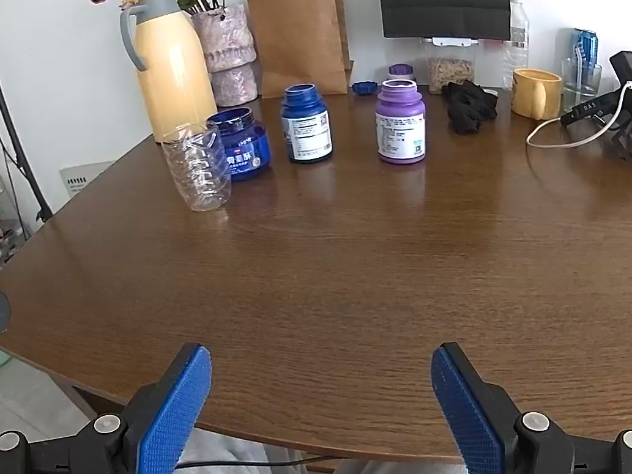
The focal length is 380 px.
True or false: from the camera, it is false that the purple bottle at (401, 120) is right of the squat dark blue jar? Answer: False
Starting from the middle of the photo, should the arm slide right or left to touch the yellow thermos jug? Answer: Left
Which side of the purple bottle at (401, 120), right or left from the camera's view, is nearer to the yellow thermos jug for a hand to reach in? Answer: Left
